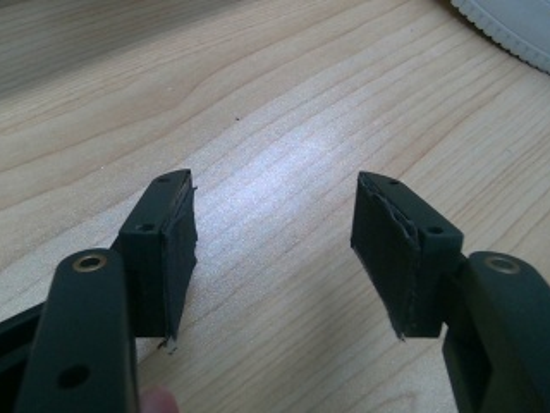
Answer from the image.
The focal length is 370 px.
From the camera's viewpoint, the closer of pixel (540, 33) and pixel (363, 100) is pixel (363, 100).
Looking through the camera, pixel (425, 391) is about 11.4 centimetres away.
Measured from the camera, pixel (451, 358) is 7.6 centimetres away.
